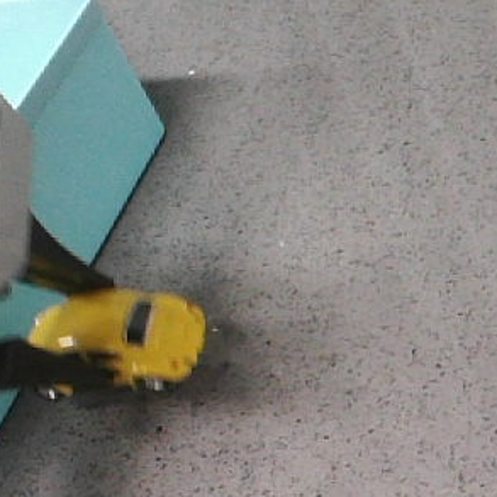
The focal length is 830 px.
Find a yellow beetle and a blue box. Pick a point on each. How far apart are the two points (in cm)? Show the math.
Yellow beetle: at (146, 336), depth ≈ 39.6 cm
Blue box: at (94, 94), depth ≈ 49.6 cm
Offset across the image ≈ 15.8 cm
Depth offset = 49.6 - 39.6 = 10.0 cm
Total distance = √(offset across the image² + depth offset²) = √(15.8² + 10.0²) = 18.7 cm
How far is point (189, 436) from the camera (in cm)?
42.5
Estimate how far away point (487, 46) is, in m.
0.51
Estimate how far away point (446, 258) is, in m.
0.43
